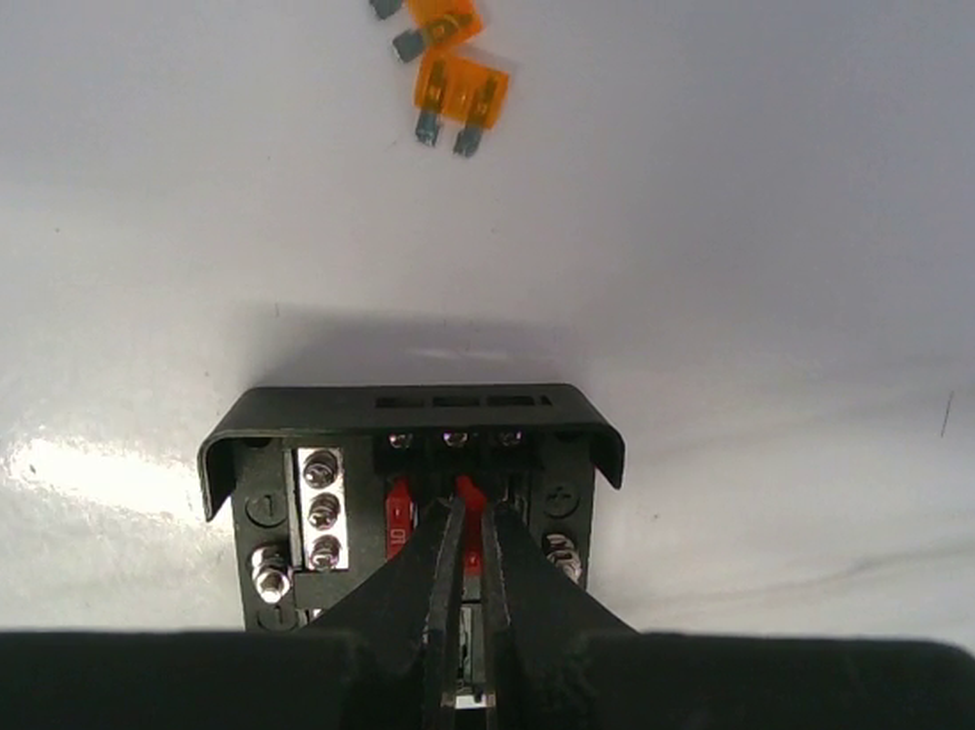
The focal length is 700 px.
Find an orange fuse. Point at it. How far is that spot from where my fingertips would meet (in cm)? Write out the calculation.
Where the fingertips would meet: at (457, 515), depth ≈ 14.9 cm
Orange fuse: at (462, 89), depth ≈ 14.7 cm
Forward = object depth - fingertip depth = 14.7 - 14.9 = -0.2 cm
Right of the fingertips ≈ 0.1 cm
Down from the fingertips ≈ -9.0 cm
Straight-line distance = √(forward² + right² + down²) = √((-0.2)² + 0.1² + (-9.0)²) = 9.0 cm
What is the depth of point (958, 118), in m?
0.16
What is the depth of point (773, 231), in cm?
16.8
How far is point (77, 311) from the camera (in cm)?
15.8
